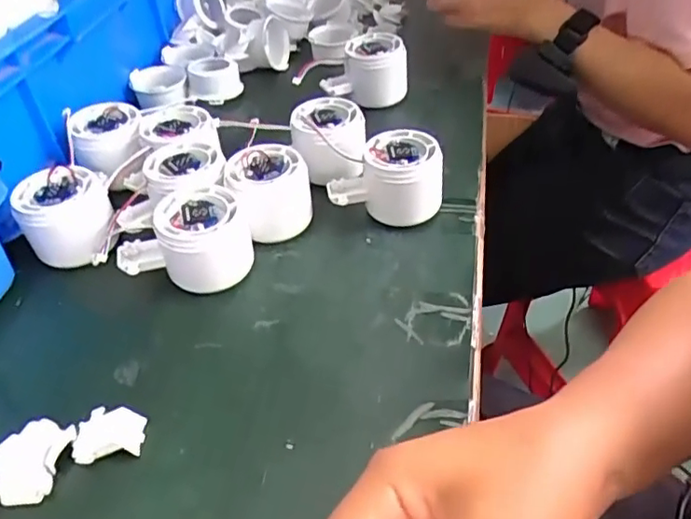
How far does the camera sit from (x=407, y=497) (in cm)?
20.4

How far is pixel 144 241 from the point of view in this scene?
39.8cm

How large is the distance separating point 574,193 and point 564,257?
0.300 ft

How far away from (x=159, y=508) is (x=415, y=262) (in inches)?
8.43

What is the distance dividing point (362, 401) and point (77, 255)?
0.751ft

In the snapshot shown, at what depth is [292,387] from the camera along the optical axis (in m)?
0.34

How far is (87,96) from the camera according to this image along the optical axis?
2.035 feet

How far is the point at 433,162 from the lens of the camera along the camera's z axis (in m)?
0.40

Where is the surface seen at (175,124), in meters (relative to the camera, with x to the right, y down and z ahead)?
(-0.132, -0.105, 0.468)

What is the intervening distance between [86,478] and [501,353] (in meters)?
0.99

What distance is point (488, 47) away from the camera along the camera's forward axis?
63.1cm

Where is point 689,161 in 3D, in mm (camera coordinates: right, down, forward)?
(406, -115, 671)

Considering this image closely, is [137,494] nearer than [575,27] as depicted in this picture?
Yes

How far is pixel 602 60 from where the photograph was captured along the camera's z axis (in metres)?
0.56

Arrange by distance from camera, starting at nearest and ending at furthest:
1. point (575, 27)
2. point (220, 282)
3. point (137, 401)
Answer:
point (137, 401)
point (220, 282)
point (575, 27)

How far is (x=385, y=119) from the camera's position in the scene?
0.57m

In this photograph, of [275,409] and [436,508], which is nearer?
[436,508]

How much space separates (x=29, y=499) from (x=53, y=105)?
0.45 meters

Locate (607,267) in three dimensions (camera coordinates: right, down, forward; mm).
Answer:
(352, 11, 770)

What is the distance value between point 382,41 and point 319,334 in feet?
1.00

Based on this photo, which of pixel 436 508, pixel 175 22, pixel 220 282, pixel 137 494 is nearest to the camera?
pixel 436 508

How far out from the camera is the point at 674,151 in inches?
26.36

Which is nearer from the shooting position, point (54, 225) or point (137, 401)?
point (137, 401)
